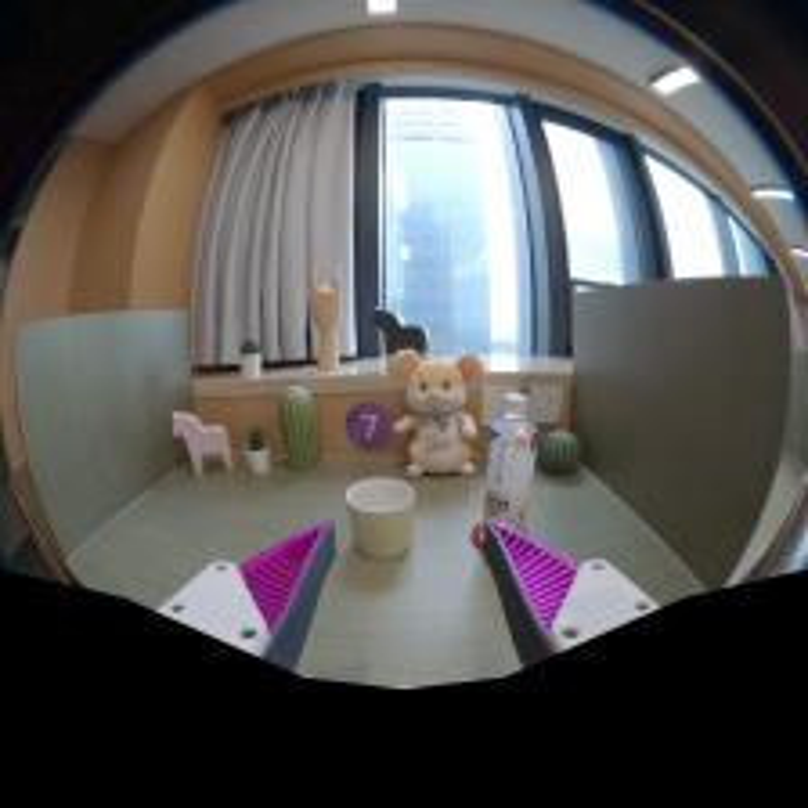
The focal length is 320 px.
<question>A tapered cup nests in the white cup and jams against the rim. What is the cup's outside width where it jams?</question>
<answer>about 9 cm</answer>
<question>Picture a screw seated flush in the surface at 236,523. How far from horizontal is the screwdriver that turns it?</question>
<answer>about 90°</answer>
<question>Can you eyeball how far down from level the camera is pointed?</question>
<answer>about 14°</answer>
